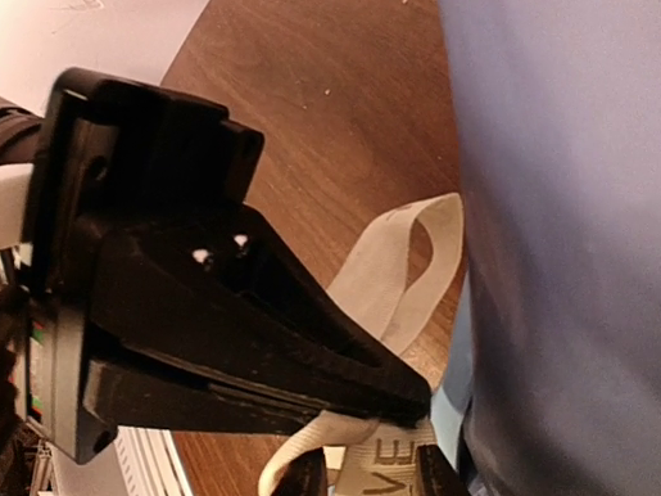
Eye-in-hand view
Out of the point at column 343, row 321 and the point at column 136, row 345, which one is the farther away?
point at column 343, row 321
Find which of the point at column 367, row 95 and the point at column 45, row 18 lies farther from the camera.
point at column 45, row 18
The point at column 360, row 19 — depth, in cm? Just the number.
27
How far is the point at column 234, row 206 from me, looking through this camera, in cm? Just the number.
12
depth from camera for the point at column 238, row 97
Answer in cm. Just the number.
36
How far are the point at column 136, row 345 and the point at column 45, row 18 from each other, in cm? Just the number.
62
